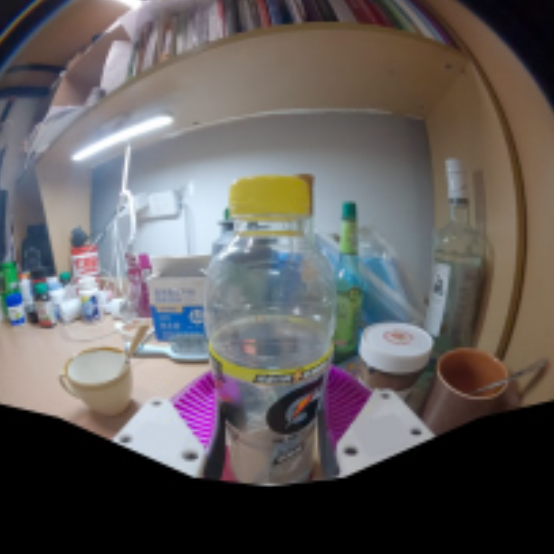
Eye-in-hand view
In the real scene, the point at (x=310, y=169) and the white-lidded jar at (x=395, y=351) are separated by 49 centimetres, point to point.
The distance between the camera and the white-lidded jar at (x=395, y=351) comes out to 20 centimetres.
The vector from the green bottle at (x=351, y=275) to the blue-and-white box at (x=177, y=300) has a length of 31 centimetres.
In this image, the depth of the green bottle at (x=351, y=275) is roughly 33 centimetres.
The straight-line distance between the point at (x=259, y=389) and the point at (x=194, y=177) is 67 centimetres.
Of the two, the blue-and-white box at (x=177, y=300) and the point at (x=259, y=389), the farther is the blue-and-white box at (x=177, y=300).
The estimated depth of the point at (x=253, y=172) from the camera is 59 centimetres.
